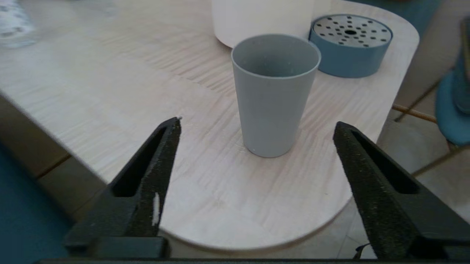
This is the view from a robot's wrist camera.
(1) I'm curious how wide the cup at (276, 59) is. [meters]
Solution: 0.072 m
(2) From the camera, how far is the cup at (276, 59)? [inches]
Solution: 10.1 in
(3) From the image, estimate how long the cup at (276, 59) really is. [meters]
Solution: 0.127 m
